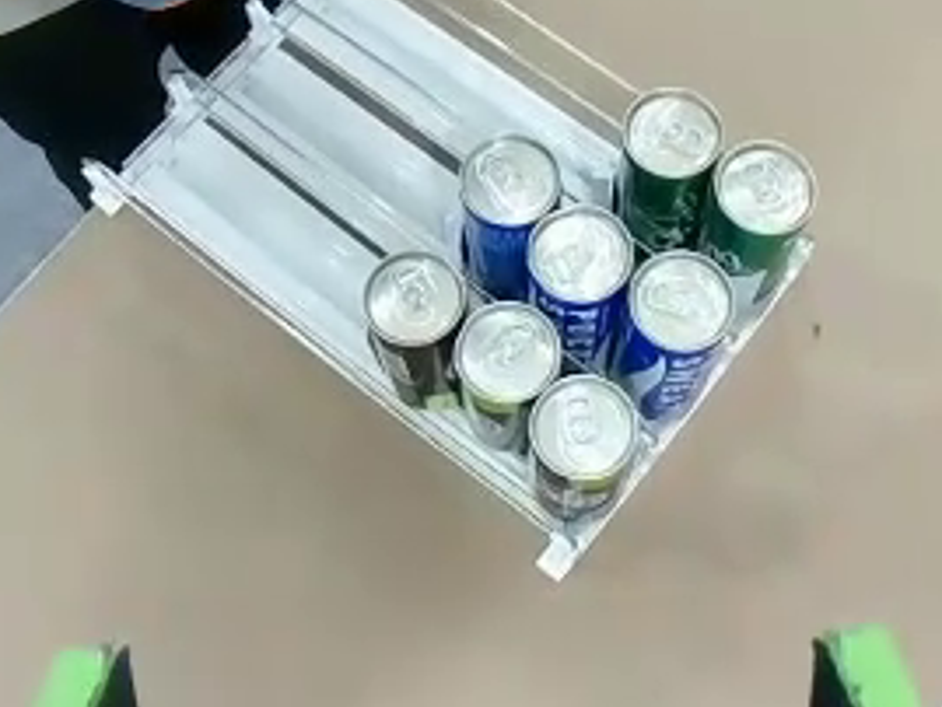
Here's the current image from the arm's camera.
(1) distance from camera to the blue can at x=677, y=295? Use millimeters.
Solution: about 597mm
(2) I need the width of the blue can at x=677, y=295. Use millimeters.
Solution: about 44mm
